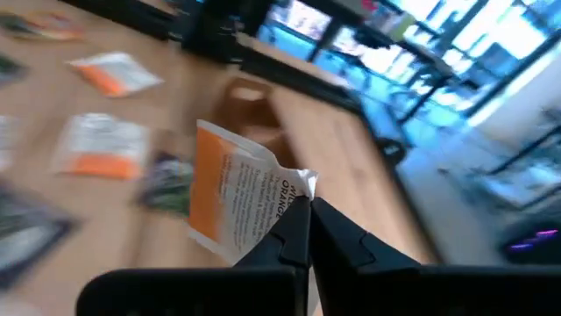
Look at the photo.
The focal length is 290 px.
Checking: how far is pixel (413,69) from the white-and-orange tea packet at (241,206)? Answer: 3.89 m.
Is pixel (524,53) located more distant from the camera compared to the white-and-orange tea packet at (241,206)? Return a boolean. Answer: True
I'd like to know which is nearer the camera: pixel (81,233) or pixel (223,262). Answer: Pixel (81,233).
